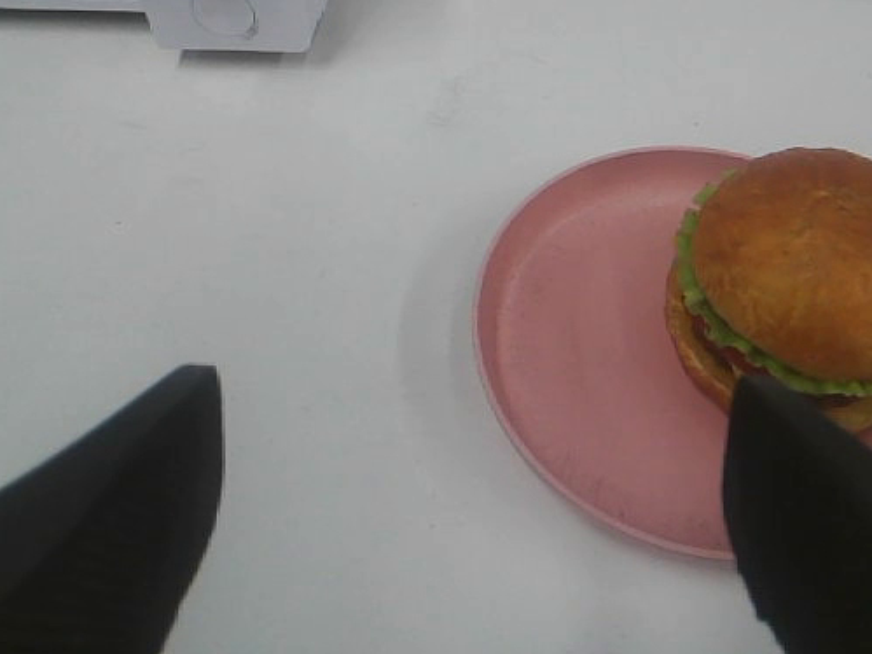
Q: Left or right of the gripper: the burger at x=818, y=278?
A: right
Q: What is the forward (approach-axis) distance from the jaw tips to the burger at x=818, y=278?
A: 0.18 m
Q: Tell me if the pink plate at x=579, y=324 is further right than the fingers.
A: yes
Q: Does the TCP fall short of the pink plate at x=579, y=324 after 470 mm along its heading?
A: no
